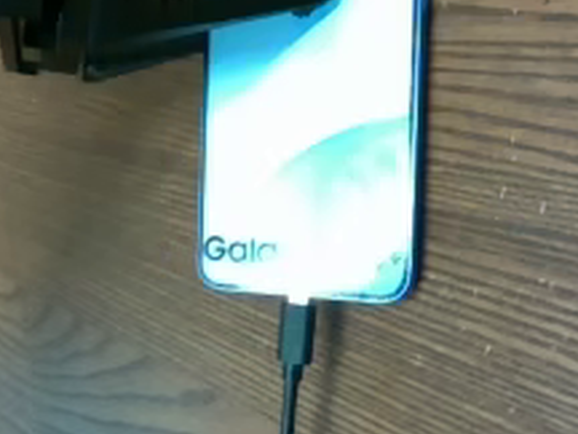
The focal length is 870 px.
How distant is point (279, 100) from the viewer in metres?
0.312

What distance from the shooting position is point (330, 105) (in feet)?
0.981

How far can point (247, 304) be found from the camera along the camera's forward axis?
339 millimetres

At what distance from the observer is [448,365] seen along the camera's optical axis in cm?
27.4

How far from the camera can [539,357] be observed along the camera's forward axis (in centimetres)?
25.4

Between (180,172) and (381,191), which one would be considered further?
(180,172)

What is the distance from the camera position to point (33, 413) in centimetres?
45.8

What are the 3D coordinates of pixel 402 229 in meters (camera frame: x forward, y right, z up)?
(0.280, 0.033, -0.004)

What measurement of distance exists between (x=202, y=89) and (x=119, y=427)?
0.528ft

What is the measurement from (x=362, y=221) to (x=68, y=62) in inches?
4.18

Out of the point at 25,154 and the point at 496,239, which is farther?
the point at 25,154

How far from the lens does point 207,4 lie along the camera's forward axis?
26.3 cm

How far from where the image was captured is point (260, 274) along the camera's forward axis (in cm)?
31.4

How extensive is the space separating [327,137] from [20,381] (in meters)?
0.266

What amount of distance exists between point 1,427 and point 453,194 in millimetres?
329

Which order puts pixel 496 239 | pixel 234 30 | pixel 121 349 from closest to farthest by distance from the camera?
pixel 496 239
pixel 234 30
pixel 121 349

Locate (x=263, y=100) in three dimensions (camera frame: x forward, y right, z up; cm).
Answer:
(31.8, -1.0, 4.2)

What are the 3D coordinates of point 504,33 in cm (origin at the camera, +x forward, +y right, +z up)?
(26.7, 5.9, 5.2)

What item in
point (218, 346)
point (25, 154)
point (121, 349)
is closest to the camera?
point (218, 346)

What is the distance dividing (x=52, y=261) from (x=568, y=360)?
0.925 feet

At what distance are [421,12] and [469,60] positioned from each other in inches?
0.89

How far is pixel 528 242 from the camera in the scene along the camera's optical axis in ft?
0.847
